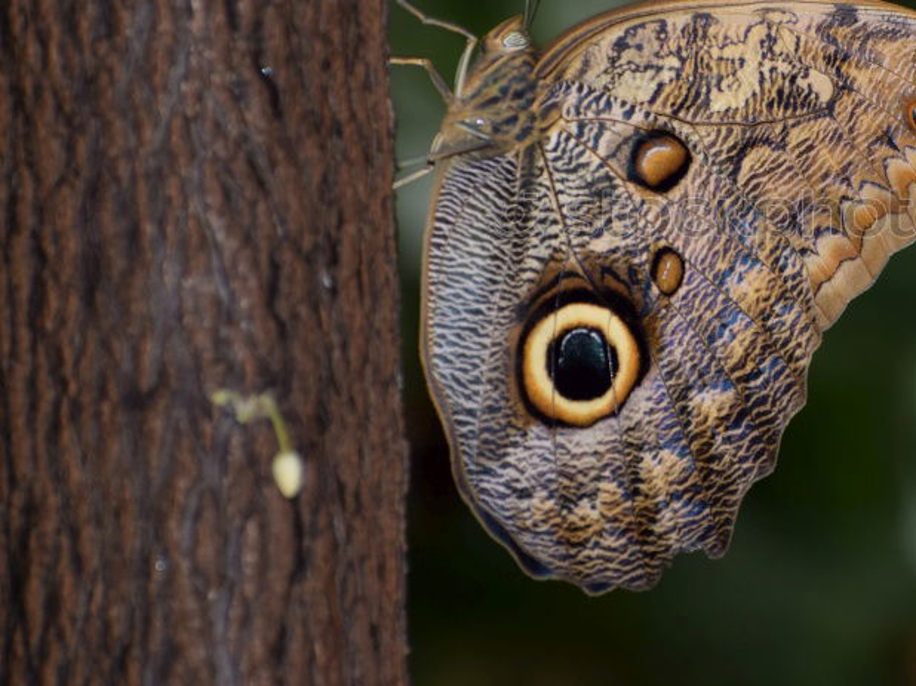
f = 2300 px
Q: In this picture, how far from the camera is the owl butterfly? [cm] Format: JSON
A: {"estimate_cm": 27.7}
